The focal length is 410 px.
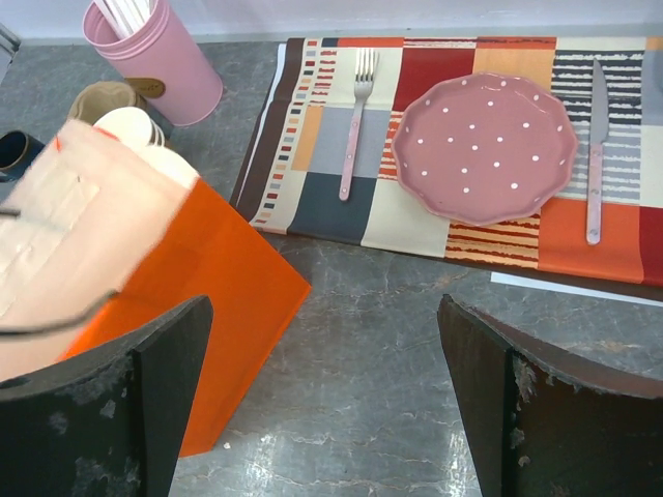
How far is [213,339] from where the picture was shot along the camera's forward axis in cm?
34.1

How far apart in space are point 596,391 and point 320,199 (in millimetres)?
449

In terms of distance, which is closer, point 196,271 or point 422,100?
point 196,271

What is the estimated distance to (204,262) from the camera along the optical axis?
0.944ft

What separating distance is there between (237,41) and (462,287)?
50.8cm

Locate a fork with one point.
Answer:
(352, 124)

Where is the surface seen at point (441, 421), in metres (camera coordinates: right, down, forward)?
(0.109, 0.168, 0.392)

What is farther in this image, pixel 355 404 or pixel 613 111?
pixel 613 111

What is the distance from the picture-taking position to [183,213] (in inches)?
9.69

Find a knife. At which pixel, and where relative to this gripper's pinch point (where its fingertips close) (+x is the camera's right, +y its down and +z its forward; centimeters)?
[596, 155], offset (29.1, -12.2, 28.6)

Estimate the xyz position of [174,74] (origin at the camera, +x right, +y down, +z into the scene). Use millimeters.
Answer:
(-200, -227, 519)

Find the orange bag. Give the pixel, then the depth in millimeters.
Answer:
[207,280], 299 millimeters

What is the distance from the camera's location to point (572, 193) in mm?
430

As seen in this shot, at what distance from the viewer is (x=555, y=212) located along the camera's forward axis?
427mm

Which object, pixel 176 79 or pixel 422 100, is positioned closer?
pixel 422 100

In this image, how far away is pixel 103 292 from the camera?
228 mm

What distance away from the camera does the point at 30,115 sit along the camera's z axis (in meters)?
0.69

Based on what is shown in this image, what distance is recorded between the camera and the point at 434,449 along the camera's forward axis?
38.5 centimetres

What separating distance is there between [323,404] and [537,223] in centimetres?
29.6
